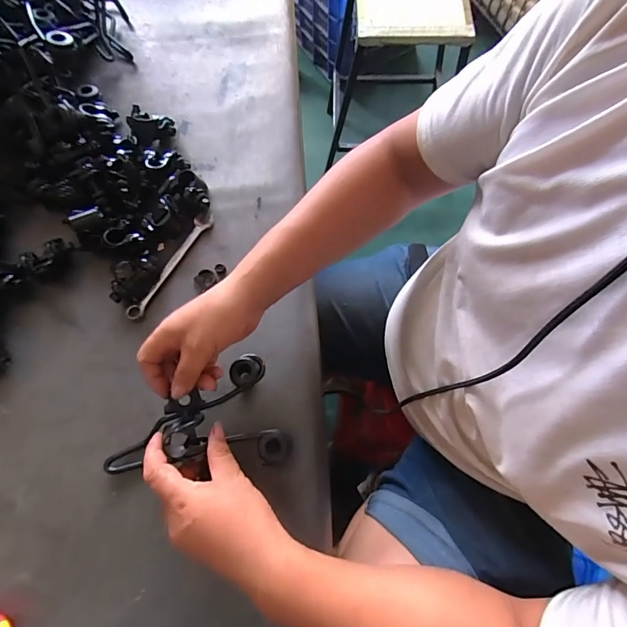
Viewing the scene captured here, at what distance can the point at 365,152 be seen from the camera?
0.397 metres

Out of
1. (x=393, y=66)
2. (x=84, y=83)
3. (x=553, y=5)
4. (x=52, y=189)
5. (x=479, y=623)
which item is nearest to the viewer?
(x=553, y=5)

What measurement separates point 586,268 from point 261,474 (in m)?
0.358

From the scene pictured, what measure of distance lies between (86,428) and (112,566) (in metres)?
0.142

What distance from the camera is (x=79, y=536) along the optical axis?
42.0 cm

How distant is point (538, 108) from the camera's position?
0.819 ft

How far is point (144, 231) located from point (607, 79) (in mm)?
475

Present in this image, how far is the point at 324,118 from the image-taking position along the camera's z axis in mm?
1482

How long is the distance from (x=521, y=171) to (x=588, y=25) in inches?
3.23

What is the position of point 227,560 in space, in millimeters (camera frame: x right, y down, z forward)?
(-72, 207, 335)

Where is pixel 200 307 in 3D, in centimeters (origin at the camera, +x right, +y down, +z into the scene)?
(-10.8, -0.6, 37.8)

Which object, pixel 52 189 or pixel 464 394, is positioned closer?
pixel 464 394

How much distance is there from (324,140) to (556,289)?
137.1 cm

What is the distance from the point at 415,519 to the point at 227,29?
748mm

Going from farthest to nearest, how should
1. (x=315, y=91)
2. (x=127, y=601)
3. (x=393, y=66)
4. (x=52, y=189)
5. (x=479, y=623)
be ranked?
1. (x=315, y=91)
2. (x=393, y=66)
3. (x=52, y=189)
4. (x=127, y=601)
5. (x=479, y=623)

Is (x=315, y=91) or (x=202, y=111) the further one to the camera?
(x=315, y=91)

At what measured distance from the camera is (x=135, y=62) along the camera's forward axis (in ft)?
2.023

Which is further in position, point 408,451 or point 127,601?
point 408,451

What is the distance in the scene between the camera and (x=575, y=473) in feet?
0.861

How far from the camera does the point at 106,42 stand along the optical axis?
60.0 cm

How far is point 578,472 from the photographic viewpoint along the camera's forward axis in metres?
0.260

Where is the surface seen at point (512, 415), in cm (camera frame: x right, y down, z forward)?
(15.9, 8.1, 31.4)

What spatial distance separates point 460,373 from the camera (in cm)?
37.1
